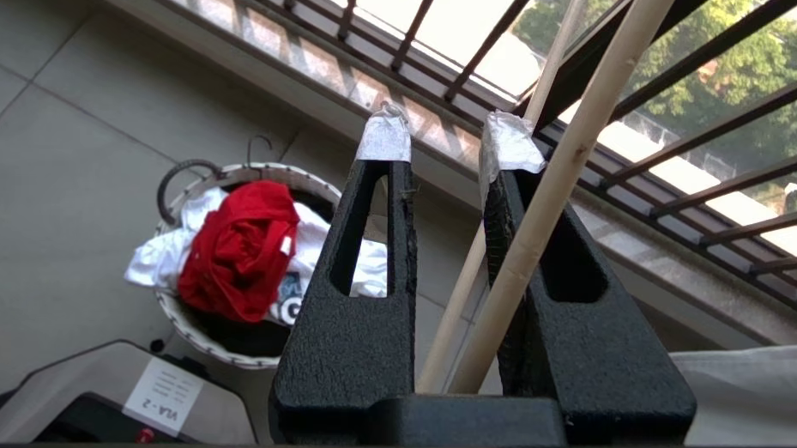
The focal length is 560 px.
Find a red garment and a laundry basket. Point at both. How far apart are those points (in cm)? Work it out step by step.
Red garment: pixel (241, 252), depth ≈ 84.9 cm
Laundry basket: pixel (244, 344), depth ≈ 93.3 cm
Difference across the image ≈ 17.1 cm
Depth difference = 93.3 - 84.9 = 8.4 cm
Straight-line distance = sqrt(difference across the image^2 + depth difference^2) = sqrt(17.1^2 + 8.4^2) = 19.1 cm
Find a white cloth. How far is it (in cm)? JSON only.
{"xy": [153, 271], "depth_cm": 90.3}
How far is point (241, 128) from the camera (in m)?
1.35
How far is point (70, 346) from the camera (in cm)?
114.2
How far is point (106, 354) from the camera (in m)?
0.94
